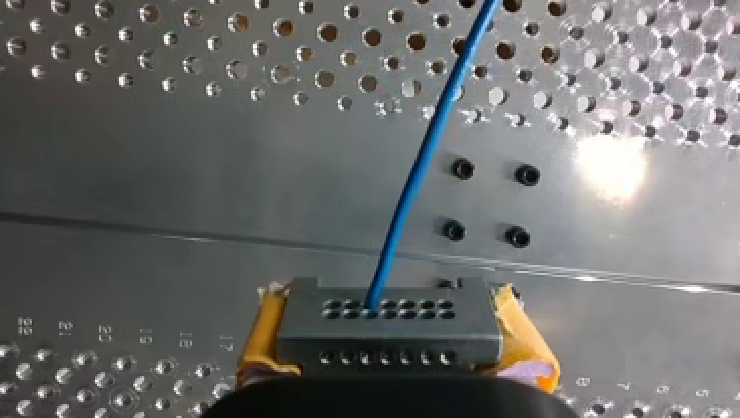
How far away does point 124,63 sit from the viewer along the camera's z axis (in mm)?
280

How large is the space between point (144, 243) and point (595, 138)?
0.717 feet

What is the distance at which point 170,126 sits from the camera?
11.21 inches

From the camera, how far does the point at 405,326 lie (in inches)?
4.28

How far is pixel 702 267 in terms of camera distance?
291 mm

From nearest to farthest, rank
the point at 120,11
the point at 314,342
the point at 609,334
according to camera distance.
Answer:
the point at 314,342, the point at 120,11, the point at 609,334

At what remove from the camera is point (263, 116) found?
283 millimetres

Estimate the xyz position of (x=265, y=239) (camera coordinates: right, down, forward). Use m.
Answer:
(-0.050, 0.015, 0.293)

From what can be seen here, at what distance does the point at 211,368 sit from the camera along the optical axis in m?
0.306

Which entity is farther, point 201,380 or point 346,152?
point 201,380

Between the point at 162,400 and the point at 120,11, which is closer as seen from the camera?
the point at 120,11

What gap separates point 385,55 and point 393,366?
19.5 cm

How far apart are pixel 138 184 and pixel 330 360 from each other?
212mm

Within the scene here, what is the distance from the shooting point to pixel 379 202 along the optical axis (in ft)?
0.947

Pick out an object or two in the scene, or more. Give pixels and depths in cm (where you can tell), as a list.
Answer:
- small grey block connector (391, 322): 11.0 cm
- thin blue cable (429, 140)

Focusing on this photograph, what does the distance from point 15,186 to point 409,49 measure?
19.6cm

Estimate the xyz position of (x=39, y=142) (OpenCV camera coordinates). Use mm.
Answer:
(-154, -31, 287)

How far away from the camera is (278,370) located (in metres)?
0.107
